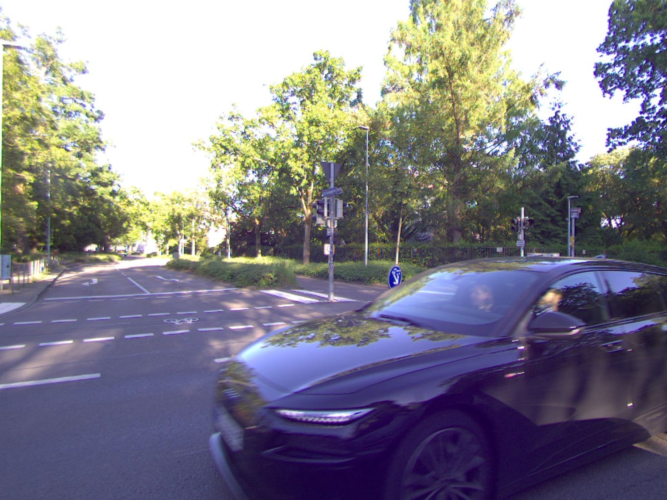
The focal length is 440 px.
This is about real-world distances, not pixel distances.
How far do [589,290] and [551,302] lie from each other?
4.62ft

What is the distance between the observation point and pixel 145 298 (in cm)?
1420

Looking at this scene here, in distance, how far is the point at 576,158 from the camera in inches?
1190

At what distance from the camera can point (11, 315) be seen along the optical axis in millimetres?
10807

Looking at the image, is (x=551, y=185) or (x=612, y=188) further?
(x=612, y=188)

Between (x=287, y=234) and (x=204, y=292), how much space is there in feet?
106

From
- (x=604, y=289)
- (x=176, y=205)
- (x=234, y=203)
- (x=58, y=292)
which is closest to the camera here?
(x=604, y=289)

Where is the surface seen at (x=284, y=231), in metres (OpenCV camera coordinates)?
(-5.36, -1.94, 48.91)

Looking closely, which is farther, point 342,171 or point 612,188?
point 612,188

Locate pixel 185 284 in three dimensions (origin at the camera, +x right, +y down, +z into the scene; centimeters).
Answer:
(-620, 140, 1864)

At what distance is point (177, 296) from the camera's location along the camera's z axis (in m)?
14.6

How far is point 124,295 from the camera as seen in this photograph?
15444 mm

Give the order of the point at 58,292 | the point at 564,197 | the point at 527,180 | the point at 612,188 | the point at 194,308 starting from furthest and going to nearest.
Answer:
the point at 612,188, the point at 564,197, the point at 527,180, the point at 58,292, the point at 194,308

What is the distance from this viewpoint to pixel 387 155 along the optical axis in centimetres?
2180

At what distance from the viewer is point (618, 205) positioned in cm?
4507

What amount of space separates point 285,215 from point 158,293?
3454 cm

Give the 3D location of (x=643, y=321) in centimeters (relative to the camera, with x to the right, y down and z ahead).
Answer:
(218, 48, 303)

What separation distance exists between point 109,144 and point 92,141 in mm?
3867

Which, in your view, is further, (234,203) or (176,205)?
(176,205)

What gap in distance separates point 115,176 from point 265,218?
1761 centimetres

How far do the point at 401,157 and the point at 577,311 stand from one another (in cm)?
2129

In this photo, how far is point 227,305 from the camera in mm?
12449

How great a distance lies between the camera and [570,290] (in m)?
5.23
